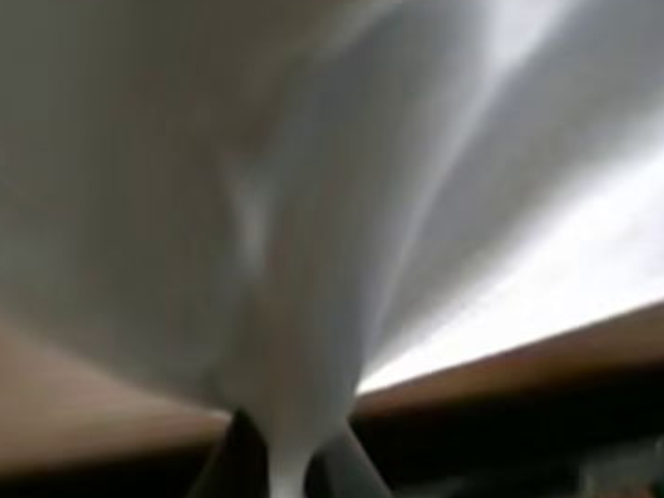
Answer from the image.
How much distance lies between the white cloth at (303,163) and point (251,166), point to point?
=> 0.007 metres
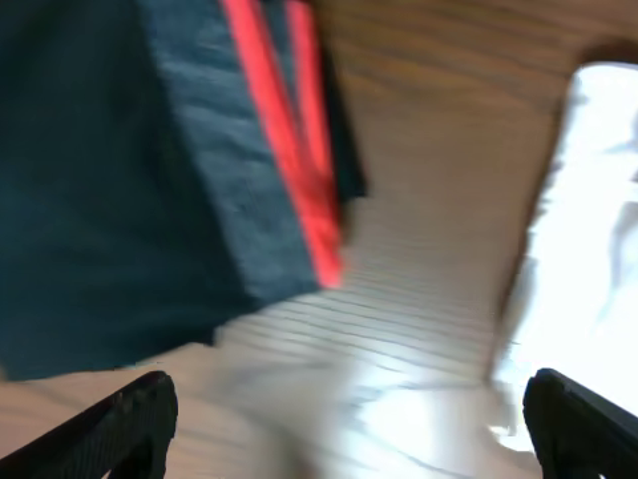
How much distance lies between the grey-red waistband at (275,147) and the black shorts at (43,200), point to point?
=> 0.104 metres
